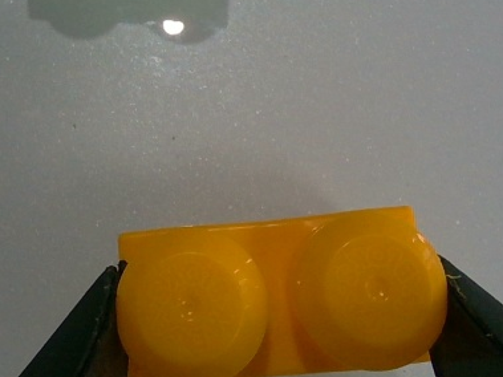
Give the true size of the yellow block near (x=340, y=291) along its longest axis. Approximately 0.055 m.
What depth does the camera see the yellow block near (x=340, y=291) at? I'd say 0.089 m.
For my lab report, what is the width of the yellow block near (x=340, y=291)? roughly 0.028 m
